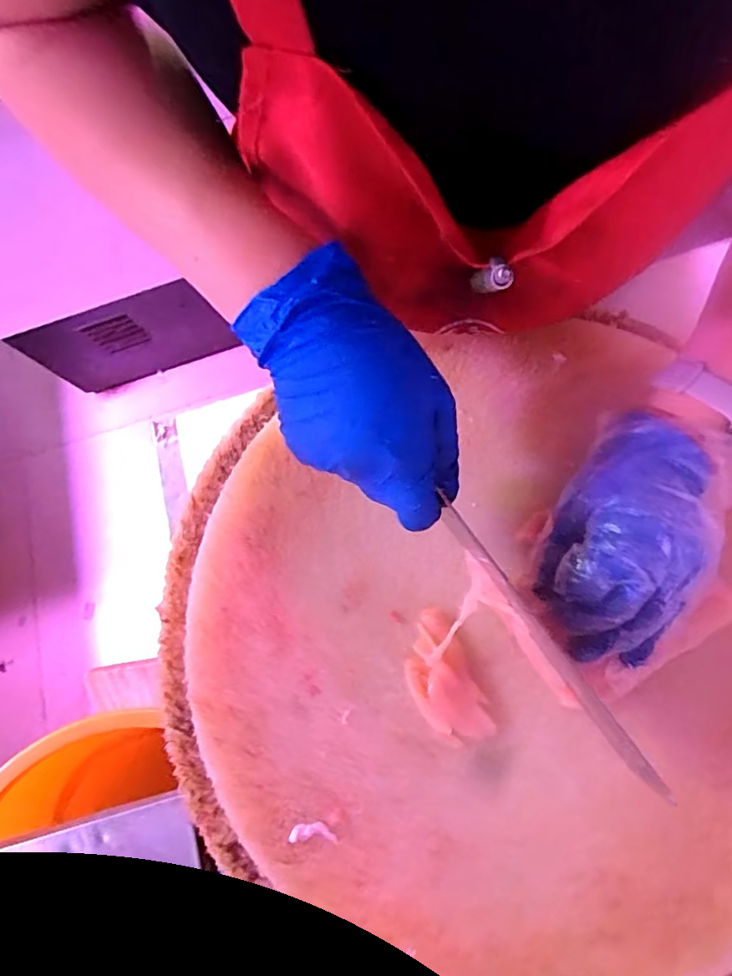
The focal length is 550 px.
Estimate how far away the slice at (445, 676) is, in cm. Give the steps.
Endpoints: (421, 611), (479, 741)
True size ≈ 8.6 cm
Size in the image = sqrt((479 - 421)^2 + (741 - 611)^2) = 142 px
Depth = focal length * true size / size in the image = 550 * 8.6 / 142 = 33.3 cm
